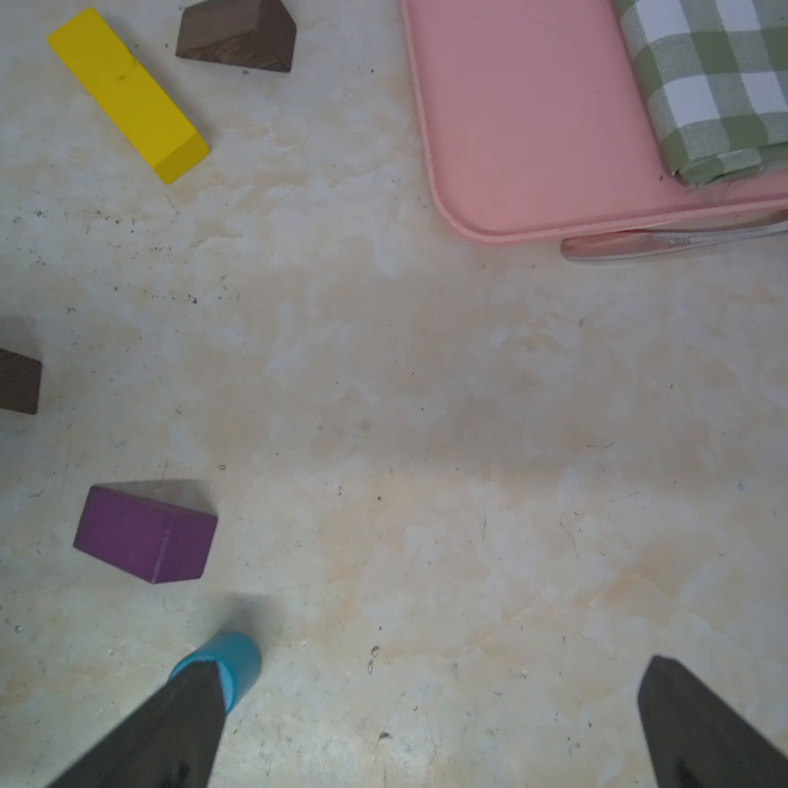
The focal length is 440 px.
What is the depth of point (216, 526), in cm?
21.9
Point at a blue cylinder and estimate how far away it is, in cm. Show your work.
Pixel: (232, 649)
Endpoints: (197, 649), (249, 686)
Span in the image = √((249 − 197)² + (686 − 649)²) = 64 px
Physical span ≈ 2.7 cm
Depth = focal length × physical span ÷ span in the image = 440 × 2.7 ÷ 64 = 18.6 cm
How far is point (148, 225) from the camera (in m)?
0.236
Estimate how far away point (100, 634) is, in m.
0.211
